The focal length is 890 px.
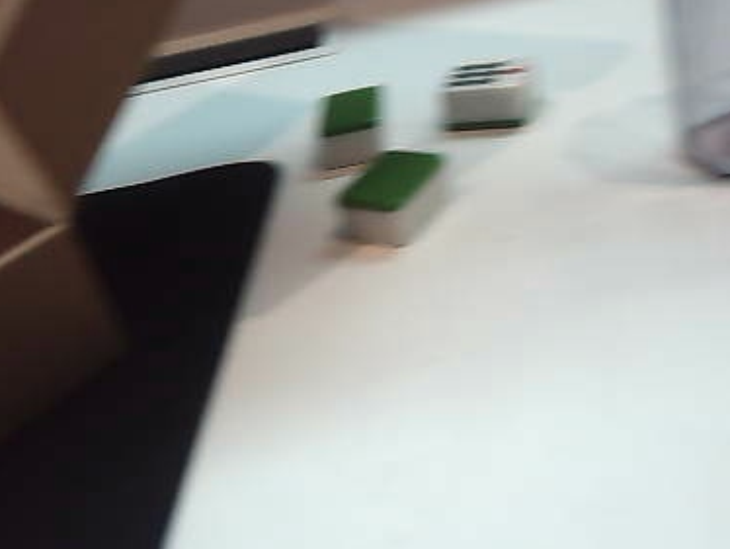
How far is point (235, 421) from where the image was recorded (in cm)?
31.4

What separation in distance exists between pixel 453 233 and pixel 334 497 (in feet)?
0.49

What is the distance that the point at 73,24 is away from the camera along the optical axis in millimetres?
310

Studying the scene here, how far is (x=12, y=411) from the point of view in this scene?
0.33 m

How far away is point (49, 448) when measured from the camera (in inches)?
12.65

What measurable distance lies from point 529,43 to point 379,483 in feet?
1.12

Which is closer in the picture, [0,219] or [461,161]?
[0,219]

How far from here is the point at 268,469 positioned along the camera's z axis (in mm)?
289

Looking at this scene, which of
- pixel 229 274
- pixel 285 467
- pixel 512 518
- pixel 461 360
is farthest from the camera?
pixel 229 274

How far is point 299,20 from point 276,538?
1.591ft

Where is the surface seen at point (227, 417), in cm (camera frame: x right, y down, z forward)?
(-4.9, 5.1, 31.6)

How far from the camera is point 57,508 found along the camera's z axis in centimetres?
29.4

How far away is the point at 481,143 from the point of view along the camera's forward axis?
0.44 metres

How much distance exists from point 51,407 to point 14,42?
0.13 m

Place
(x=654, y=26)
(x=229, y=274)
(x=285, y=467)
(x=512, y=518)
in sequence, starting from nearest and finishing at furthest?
(x=512, y=518), (x=285, y=467), (x=229, y=274), (x=654, y=26)

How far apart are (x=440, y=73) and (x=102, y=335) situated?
272mm

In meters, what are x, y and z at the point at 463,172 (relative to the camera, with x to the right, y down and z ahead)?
(0.047, -0.048, 0.423)

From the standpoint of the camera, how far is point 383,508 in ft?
0.86

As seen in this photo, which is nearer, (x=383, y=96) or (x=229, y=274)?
(x=229, y=274)

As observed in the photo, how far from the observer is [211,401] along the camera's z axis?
32.5 cm

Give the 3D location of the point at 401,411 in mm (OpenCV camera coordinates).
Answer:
(12, 46, 296)

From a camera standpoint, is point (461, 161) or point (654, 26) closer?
point (461, 161)

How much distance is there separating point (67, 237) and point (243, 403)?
0.283 feet
